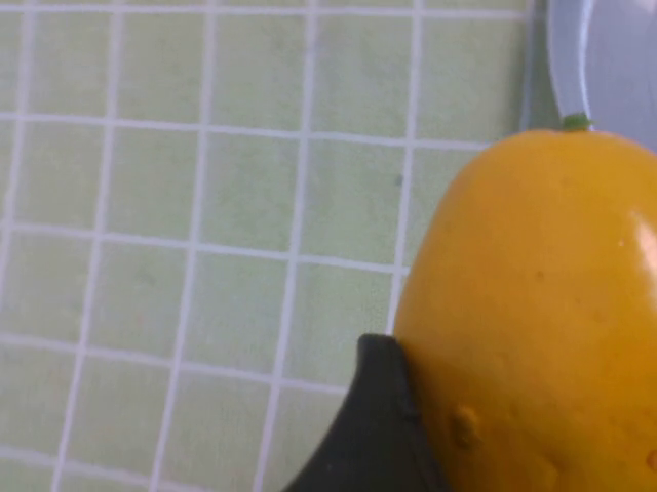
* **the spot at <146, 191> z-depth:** 24cm.
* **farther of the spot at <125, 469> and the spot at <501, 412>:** The spot at <125, 469>.
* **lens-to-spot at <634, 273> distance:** 8cm.
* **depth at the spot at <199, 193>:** 24cm.
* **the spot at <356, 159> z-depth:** 23cm.
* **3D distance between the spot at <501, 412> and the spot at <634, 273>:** 3cm.
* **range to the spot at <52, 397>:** 24cm.
